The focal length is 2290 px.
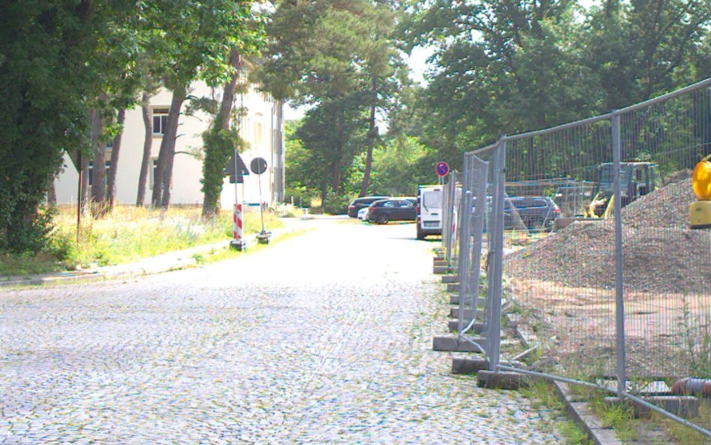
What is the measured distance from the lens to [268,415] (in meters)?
16.4

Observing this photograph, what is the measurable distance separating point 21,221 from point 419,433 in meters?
33.0

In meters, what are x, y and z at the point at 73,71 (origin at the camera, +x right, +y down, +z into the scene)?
(-5.79, -3.08, 46.88)

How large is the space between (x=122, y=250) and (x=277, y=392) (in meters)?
33.1

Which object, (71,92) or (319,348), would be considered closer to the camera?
(319,348)

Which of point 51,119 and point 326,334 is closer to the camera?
point 326,334

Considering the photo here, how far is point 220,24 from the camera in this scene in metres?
49.6

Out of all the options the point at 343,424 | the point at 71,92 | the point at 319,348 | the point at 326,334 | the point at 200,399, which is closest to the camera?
the point at 343,424

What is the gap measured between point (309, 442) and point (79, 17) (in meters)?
35.4

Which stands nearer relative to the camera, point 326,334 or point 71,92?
point 326,334

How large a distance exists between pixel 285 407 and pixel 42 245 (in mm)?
30993

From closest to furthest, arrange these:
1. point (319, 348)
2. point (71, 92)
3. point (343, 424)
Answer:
point (343, 424) < point (319, 348) < point (71, 92)

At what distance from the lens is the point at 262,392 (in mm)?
18373

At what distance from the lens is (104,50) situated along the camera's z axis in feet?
158

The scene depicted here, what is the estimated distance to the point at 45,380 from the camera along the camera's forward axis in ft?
61.6

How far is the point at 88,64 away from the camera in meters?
47.9

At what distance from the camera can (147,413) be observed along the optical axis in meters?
16.4

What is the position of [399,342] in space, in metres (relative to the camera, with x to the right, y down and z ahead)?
(0.49, 1.32, 25.33)

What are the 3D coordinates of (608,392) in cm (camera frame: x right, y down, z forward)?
(188, 125, 1714)

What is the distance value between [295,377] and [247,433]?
4895mm

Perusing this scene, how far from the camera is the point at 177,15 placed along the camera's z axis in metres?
49.2

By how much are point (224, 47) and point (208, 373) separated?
87.9 feet

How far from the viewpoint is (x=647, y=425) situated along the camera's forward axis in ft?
47.3
